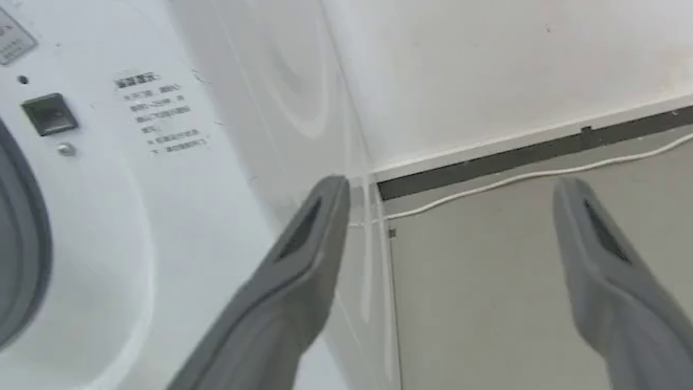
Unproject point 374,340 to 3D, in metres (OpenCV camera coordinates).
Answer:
(0.031, 0.151, 0.550)

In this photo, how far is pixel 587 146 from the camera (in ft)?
2.890

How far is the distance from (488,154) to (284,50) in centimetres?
55.7

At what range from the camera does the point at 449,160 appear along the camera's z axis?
0.921 meters

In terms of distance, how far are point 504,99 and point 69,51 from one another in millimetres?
715

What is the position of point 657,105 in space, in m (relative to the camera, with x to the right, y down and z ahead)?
(0.554, -0.160, 0.830)

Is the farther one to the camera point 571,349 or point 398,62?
point 398,62

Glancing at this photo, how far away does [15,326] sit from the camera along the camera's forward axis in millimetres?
408

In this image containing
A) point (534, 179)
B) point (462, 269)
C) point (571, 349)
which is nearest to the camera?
point (571, 349)

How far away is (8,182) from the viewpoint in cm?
33.6

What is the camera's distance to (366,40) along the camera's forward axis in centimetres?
81.3

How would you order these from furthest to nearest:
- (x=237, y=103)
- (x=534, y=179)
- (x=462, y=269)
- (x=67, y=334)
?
(x=534, y=179) → (x=462, y=269) → (x=67, y=334) → (x=237, y=103)

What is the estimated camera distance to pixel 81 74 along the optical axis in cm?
27.6

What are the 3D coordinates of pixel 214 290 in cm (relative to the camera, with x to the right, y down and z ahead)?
(-8.4, 6.1, 35.6)

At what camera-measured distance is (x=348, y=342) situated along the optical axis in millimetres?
436

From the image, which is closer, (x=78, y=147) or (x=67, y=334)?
(x=78, y=147)

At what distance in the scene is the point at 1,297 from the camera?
0.387 m

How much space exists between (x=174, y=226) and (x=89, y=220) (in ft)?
0.211

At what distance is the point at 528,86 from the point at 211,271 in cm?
66.9

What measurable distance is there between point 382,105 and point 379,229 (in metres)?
0.220

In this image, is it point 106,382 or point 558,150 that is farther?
point 558,150

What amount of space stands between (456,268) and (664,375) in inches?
28.91

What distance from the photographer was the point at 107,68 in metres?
0.273
